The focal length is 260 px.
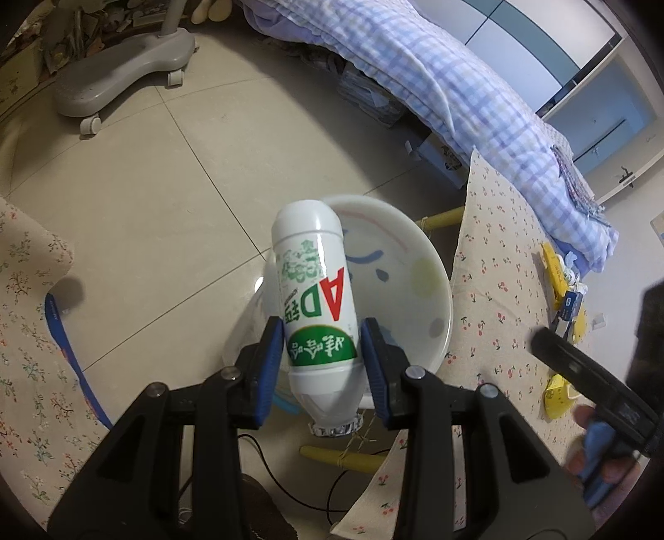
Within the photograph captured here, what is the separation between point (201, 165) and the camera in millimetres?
530

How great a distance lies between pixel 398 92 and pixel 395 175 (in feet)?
0.933

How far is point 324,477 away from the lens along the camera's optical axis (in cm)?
38.4

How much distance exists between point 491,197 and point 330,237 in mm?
375

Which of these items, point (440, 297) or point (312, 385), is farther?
point (440, 297)

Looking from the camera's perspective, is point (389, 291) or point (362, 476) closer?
point (389, 291)

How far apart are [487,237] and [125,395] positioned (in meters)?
0.644

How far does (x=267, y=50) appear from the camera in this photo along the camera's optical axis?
835 millimetres

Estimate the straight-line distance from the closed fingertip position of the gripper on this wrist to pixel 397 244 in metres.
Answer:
0.174

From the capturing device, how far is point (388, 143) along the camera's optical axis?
2.702ft

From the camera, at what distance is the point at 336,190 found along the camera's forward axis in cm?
64.7

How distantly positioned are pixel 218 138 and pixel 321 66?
0.649m

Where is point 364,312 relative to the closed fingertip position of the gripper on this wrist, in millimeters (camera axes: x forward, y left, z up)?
(236, -62, -40)

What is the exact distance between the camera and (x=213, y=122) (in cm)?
59.0

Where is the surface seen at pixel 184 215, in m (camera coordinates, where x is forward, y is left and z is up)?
(0.476, 0.288, 0.097)

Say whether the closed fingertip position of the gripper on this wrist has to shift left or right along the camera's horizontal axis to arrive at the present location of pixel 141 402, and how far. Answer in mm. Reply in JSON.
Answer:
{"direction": "left", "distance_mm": 56}

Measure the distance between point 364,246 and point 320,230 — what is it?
7.46 inches

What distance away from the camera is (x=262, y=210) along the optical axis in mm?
548

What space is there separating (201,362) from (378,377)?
0.413 meters

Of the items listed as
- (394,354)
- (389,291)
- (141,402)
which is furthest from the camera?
(389,291)

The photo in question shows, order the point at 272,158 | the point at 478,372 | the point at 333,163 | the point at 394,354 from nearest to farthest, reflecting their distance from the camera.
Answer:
the point at 394,354
the point at 478,372
the point at 272,158
the point at 333,163

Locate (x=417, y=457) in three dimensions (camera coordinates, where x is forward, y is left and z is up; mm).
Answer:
(44, -23, -47)

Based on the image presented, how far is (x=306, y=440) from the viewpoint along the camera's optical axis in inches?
16.00

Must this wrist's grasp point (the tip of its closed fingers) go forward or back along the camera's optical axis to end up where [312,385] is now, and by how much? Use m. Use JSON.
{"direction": "back", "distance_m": 0.032}

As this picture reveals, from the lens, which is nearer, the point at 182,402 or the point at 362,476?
the point at 182,402

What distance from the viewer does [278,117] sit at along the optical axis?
0.679m

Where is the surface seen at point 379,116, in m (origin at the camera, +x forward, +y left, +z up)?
(0.836, -0.218, 0.546)
